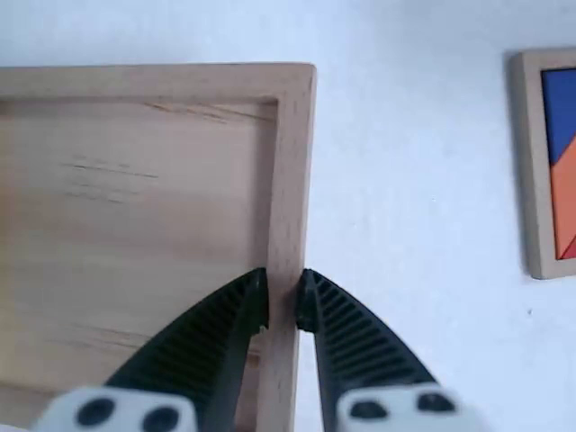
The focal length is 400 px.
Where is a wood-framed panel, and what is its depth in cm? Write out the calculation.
Position in the image: (547, 162)
Opposite edges: (540, 49), (540, 279)
Apparent size = 279 - 49 = 230 px
True size ≈ 11.7 cm
Distance = focal length · true size / apparent size = 400 · 11.7 / 230 = 20.3 cm
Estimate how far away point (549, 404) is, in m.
0.223
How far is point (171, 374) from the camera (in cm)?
8.4
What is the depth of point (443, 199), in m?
0.208
